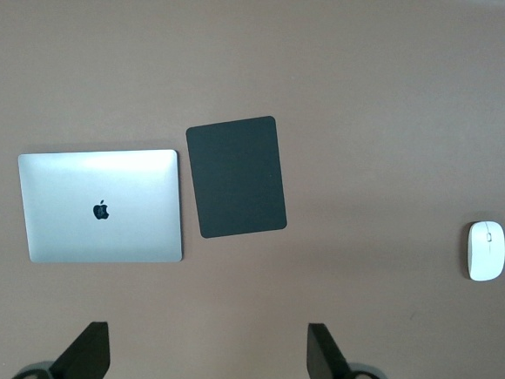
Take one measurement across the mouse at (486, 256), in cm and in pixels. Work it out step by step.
Real size ≈ 10.9 cm
Opposite edges: (486, 221), (486, 280)
Size in the image = 280 − 221 = 59 px
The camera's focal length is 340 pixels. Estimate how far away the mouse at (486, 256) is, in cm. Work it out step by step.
Distance = focal length × real size / size in the image = 340 × 10.9 / 59 = 62.8 cm
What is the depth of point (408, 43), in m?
0.577
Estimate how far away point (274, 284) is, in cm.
65.4
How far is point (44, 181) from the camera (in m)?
0.635
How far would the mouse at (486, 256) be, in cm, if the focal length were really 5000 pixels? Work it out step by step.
Distance = focal length × real size / size in the image = 5000 × 10.9 / 59 = 923.7 cm
